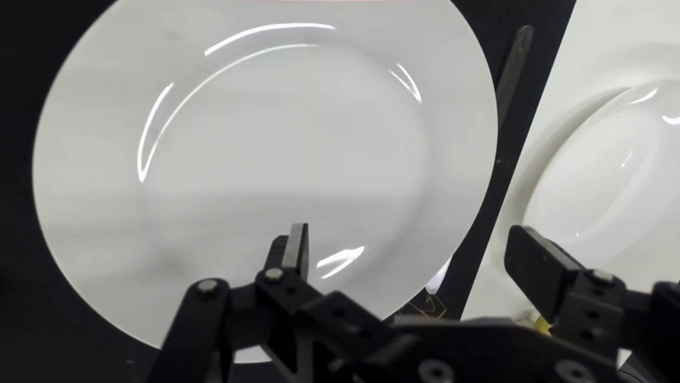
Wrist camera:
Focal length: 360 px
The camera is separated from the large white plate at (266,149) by 20 cm.
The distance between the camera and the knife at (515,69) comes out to 23 cm.
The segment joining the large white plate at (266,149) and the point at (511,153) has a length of 18 cm.
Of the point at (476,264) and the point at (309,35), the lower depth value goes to the point at (309,35).
